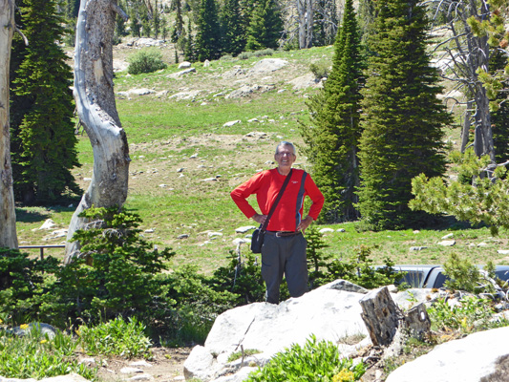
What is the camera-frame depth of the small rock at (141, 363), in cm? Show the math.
Opposite edges: (128, 364), (151, 364)
Actual size across the line of sight: about 24.6 cm
Size in the image = 151 - 128 = 23 px
Focal length: about 1130 px
Distance from the camera = focal length * actual size / size in the image = 1130 * 24.6 / 23 = 1208.6 cm
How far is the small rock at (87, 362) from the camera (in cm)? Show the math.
Opposite edges: (79, 362), (95, 362)
Actual size across the line of sight: about 16.2 cm
Size in the image = 95 - 79 = 16 px
Distance from the camera = focal length * actual size / size in the image = 1130 * 16.2 / 16 = 1144.1 cm
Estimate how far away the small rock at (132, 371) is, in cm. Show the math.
Opposite edges: (119, 370), (143, 370)
Actual size across the line of sight: about 23.9 cm
Size in the image = 143 - 119 = 24 px
Distance from the camera = focal length * actual size / size in the image = 1130 * 23.9 / 24 = 1125.3 cm
